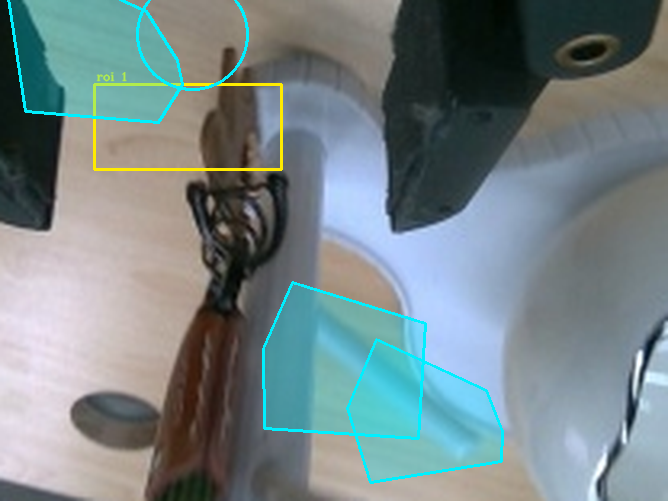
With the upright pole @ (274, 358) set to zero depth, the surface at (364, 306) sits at 14.1 cm.
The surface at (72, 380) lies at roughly 33.0 cm from the camera.
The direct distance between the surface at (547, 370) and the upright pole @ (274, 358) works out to 8.1 cm.
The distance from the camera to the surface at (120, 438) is 36.8 cm.
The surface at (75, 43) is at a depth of 21.6 cm.
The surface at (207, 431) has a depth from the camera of 12.2 cm.
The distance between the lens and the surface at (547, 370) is 19.4 cm.
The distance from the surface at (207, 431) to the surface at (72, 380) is 23.5 cm.
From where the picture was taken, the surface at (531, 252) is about 25.5 cm away.
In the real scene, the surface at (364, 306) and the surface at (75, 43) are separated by 15.3 cm, point to point.
